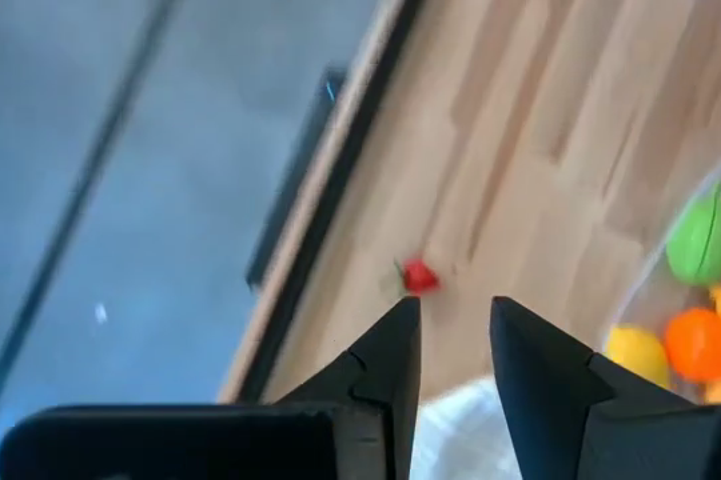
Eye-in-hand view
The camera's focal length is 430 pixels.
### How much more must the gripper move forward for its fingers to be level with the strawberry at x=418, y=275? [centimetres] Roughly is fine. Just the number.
28

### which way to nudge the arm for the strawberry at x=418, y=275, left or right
left

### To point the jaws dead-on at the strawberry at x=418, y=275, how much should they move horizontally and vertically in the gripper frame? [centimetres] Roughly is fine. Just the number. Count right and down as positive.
-2, 11

